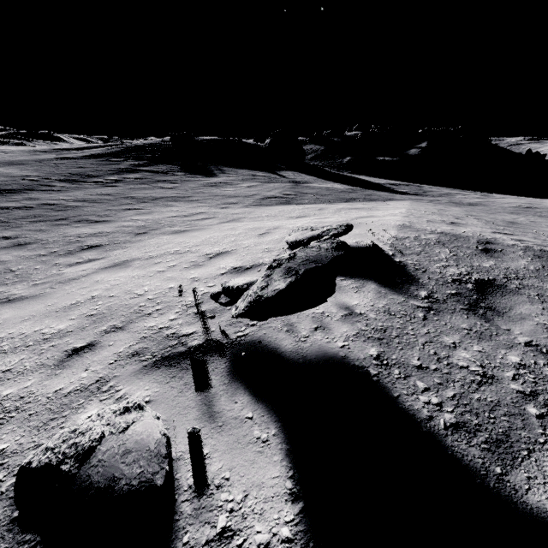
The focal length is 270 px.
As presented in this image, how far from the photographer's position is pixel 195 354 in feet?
8.70

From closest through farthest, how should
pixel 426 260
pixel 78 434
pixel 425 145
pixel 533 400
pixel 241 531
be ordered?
pixel 241 531 < pixel 78 434 < pixel 533 400 < pixel 426 260 < pixel 425 145

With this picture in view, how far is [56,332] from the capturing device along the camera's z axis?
11.1ft

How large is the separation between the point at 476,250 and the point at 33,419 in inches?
230

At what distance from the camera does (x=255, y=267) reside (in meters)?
4.38

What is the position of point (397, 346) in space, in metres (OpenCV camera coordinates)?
(1.12, 0.66, 2.49)

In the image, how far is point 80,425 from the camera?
196 cm

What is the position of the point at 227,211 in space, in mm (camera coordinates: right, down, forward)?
(-1799, -2393, 10562)

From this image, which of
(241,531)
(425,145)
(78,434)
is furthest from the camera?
(425,145)

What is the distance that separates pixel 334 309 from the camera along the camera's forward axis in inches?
119

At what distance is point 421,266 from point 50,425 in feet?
14.4

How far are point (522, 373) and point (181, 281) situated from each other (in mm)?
4104

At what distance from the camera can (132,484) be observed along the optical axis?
4.93 ft

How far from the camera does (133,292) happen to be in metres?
4.16

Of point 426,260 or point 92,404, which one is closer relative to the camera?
point 92,404

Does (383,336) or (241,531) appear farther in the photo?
(383,336)

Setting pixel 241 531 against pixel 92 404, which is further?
pixel 92 404

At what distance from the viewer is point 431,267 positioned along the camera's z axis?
385cm

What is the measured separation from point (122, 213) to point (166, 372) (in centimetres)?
1018

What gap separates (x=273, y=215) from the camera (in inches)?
364

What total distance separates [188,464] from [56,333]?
2.76 meters

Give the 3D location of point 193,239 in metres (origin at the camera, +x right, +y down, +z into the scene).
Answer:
(-2.00, -0.86, 6.76)

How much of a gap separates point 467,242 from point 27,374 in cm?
627
